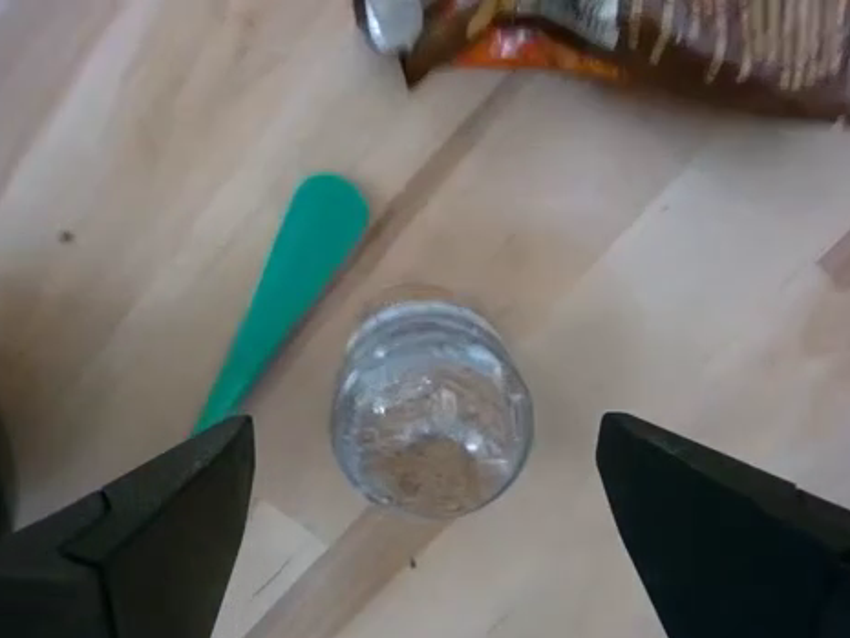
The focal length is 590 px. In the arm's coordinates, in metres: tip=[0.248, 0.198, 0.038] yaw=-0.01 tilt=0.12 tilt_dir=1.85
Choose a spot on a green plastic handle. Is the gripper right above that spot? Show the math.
Green plastic handle: pixel (326, 218)
Spot straight below the gripper: (428, 438)
Offset right in the image ≈ -0.024 m
Offset up in the image ≈ 0.038 m
Image right, in the arm's axes = (cos(yaw), sin(yaw)) = (cos(-0.01), sin(-0.01)) = (1.000, -0.010)
Image up, in the arm's axes = (-sin(yaw), cos(yaw)) = (0.010, 1.000)
Move = offset right * image right + offset up * image up = -0.024 * (1.000, -0.010) + 0.038 * (0.010, 1.000) = (-0.024, 0.038) m
New position = tip + move = (0.248, 0.198) + (-0.024, 0.038) = (0.224, 0.236) m
Length of the move = sqrt((-0.024)^2 + 0.038^2) = 0.045 m
Lined up (within 0.02 m)? 0.045 >= 0.02, so no
